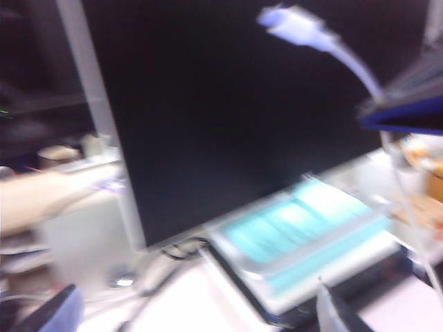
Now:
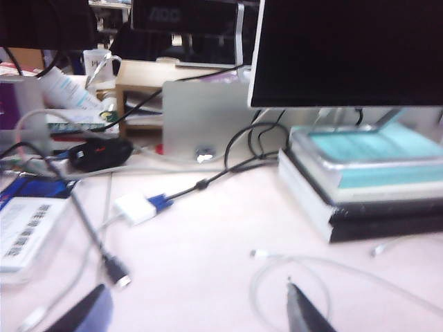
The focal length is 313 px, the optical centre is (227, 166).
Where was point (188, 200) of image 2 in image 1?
out of view
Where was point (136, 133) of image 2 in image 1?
[24, 276]
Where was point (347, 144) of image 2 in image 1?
[267, 230]
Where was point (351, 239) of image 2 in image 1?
out of view
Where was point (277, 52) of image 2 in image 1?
[152, 189]
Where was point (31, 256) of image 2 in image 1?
out of view
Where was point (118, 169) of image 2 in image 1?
out of view
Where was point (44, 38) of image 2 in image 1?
out of view
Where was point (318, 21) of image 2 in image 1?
[188, 145]
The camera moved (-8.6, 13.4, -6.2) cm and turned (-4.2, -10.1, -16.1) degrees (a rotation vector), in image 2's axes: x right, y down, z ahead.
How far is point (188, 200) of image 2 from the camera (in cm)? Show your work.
In image 1: out of view, so can't triangulate
Depth ≈ 53.6 cm
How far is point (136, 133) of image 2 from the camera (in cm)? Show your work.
In image 1: (24, 276)
Lens distortion: small
Without the rotation = (24, 276) rotated by (4.2, 10.1, 16.1) degrees = (81, 196)
Disparity in y = 196 − 133 = 63 px
Pixels from centre = 196 − 166 = 30 px
Depth = (focal length × move down − pixels from centre × move ahead) / disparity = (313 × 13.4 − 30 × (-6.2)) / 63 = (4194.2 − (-186)) / 63 = 4380.2 / 63 = 69.5 cm
